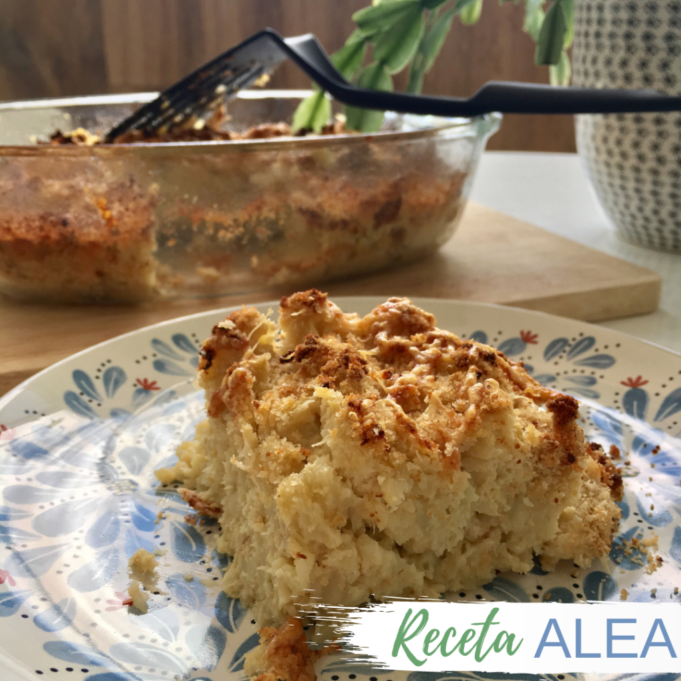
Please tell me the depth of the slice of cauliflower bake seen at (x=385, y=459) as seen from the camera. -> 24.5 cm.
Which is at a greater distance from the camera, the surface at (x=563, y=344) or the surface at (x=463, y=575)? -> The surface at (x=563, y=344).
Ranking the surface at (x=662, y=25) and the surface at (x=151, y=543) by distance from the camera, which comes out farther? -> The surface at (x=662, y=25).
